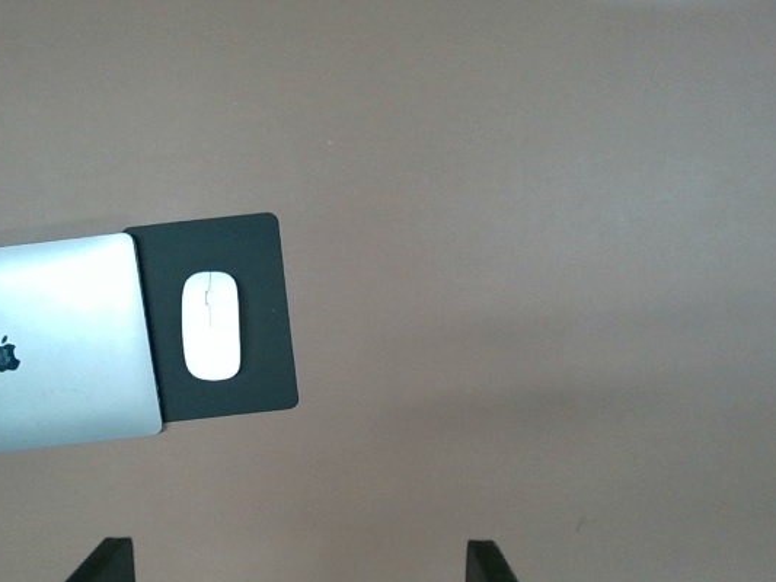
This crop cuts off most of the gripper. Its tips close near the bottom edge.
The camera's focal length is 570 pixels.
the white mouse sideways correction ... left 12 centimeters
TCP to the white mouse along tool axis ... 42 centimeters
